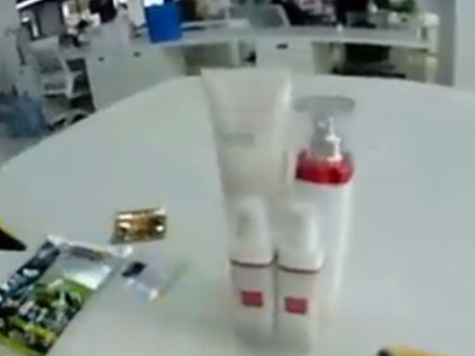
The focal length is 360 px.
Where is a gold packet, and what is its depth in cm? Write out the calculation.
Location: (145, 224)
Edges: (113, 225), (166, 225)
Apparent size = 166 - 113 = 53 px
True size ≈ 6.6 cm
Depth = focal length · true size / apparent size = 360 · 6.6 / 53 = 44.8 cm
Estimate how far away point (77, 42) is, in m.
3.365
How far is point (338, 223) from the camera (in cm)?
22.9
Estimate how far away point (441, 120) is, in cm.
61.9
